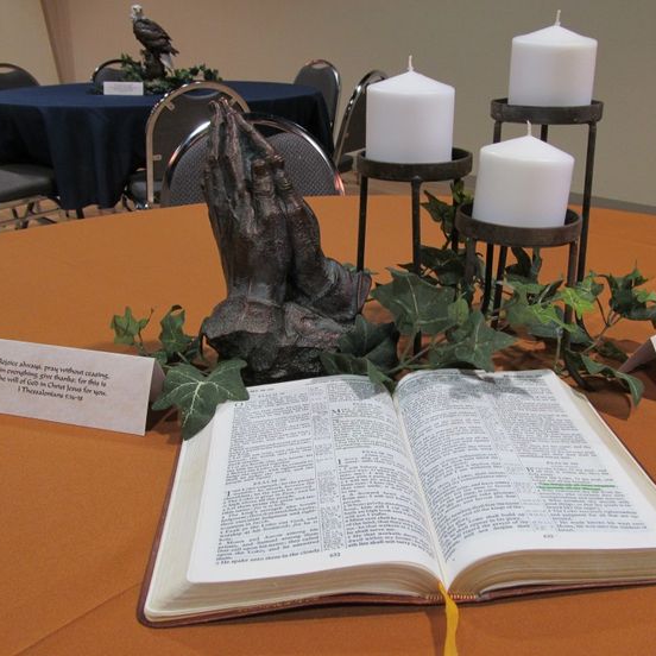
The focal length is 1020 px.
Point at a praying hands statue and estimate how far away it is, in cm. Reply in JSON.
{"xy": [271, 262], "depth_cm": 78.7}
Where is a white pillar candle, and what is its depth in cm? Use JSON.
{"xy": [409, 119], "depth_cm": 77.6}
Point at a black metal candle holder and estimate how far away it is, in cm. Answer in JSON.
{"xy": [559, 119], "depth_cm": 80.0}
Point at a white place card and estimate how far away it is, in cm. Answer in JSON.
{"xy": [56, 383], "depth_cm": 77.5}
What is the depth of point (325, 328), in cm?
81.0
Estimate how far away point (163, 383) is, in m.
0.77
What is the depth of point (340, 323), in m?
0.83
